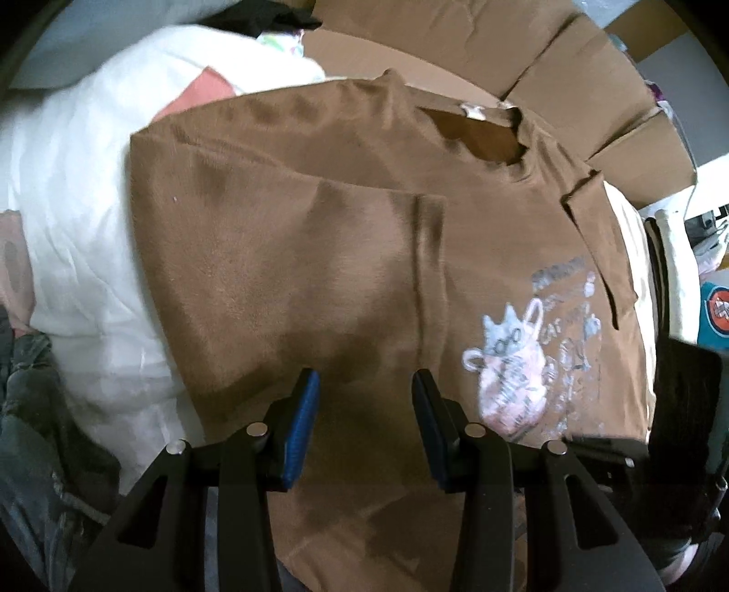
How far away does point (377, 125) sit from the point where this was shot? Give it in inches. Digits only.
7.3

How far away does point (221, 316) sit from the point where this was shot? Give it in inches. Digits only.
4.9

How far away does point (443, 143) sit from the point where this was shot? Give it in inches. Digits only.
8.3

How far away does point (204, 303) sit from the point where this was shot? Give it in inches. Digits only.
4.7

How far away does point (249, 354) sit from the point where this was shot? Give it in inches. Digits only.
5.1

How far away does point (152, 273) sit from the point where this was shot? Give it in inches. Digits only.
4.1

